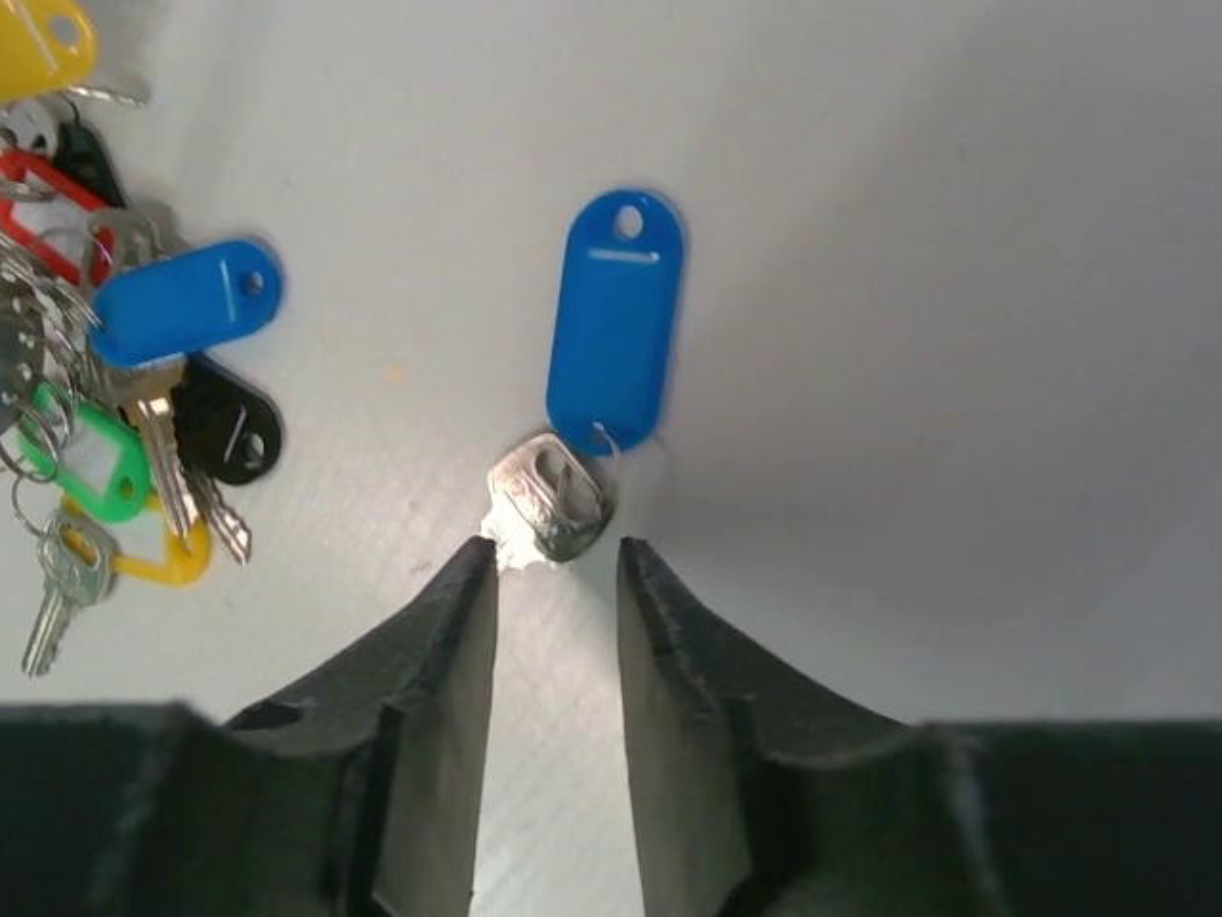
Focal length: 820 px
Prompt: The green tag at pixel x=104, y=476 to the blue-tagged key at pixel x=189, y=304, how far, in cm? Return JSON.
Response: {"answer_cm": 5.3}

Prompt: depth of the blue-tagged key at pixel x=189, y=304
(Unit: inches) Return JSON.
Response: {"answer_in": 7.2}

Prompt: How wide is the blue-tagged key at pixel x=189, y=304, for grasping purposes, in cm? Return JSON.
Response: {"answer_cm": 2.2}

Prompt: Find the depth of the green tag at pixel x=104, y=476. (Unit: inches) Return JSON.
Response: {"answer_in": 7.9}

